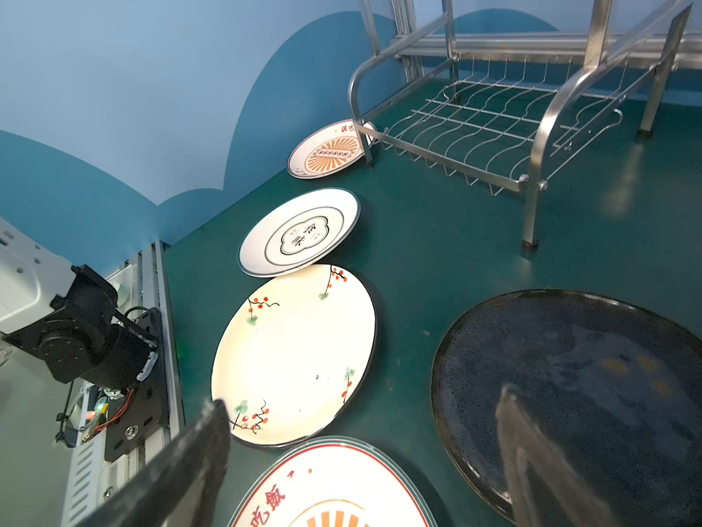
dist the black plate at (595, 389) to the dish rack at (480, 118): 45 cm
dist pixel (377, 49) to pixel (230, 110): 33 cm
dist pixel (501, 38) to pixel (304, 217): 45 cm
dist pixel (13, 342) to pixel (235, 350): 19 cm
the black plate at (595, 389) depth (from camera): 23 cm
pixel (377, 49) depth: 45 cm
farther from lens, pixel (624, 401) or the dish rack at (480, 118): the dish rack at (480, 118)
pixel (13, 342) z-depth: 28 cm
